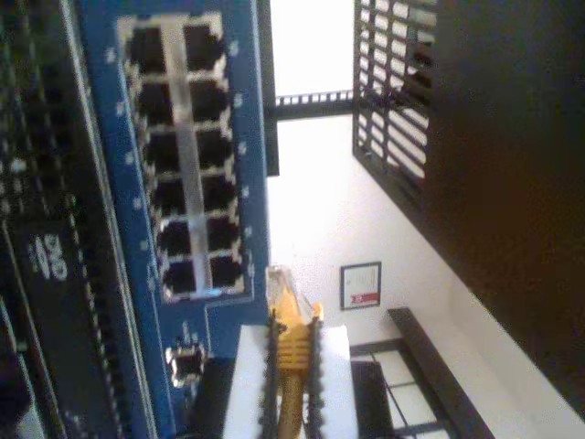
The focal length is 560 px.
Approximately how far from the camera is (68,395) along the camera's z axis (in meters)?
0.17

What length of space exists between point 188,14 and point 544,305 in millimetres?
242

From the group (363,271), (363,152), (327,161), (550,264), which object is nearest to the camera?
(550,264)

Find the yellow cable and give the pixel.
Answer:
(292,352)

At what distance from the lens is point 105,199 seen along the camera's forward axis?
0.15 meters

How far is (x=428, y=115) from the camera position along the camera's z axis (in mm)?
413

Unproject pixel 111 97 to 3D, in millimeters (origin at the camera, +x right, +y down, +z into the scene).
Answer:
(-48, -31, 145)

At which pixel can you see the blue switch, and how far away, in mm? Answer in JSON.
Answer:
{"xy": [234, 302], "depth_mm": 183}

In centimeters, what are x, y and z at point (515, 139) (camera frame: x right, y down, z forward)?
(11.8, -4.2, 30.5)

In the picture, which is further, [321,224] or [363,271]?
[363,271]

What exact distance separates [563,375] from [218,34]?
247 mm

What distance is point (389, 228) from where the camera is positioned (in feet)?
13.73

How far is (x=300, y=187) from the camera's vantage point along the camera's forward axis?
3.88m

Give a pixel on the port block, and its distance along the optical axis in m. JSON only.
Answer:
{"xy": [183, 155], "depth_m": 0.156}

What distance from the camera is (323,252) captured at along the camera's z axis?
4.18m

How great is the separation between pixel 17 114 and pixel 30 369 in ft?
0.25

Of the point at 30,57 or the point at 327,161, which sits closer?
the point at 30,57

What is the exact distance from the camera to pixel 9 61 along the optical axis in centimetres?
12.7

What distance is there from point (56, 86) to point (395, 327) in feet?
15.71

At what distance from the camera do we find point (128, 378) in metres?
0.17
